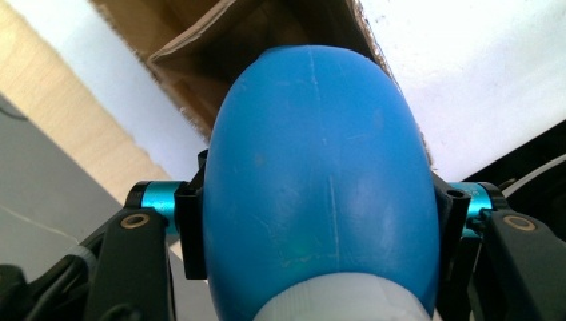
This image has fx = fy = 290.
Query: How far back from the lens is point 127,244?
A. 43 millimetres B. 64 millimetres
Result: B. 64 millimetres
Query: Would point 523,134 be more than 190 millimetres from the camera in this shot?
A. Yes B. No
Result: A. Yes
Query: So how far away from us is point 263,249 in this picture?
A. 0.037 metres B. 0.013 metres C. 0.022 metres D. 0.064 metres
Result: D. 0.064 metres
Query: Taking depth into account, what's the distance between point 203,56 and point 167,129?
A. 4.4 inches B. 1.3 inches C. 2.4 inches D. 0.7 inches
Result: A. 4.4 inches
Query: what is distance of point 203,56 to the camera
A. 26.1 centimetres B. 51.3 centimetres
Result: A. 26.1 centimetres
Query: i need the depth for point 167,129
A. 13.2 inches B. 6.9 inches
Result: A. 13.2 inches
